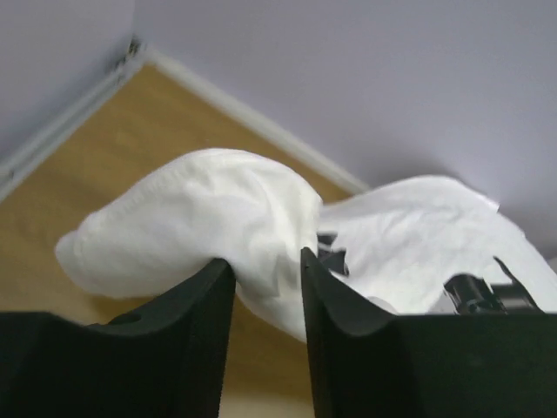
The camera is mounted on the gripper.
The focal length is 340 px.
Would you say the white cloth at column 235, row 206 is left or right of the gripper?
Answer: left
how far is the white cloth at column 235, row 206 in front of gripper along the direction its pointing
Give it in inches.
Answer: 0.8
